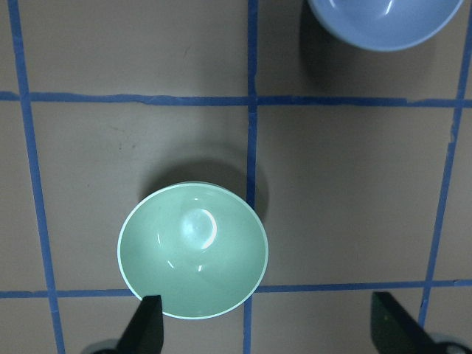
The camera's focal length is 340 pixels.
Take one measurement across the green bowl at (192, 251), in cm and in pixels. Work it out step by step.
Real size ≈ 14.6 cm
Opposite edges: (131, 211), (255, 288)
Apparent size = sqrt((255 - 131)^2 + (288 - 211)^2) = 146 px
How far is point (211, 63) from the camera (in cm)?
33.9
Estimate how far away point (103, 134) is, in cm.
34.7
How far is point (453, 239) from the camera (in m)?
0.430
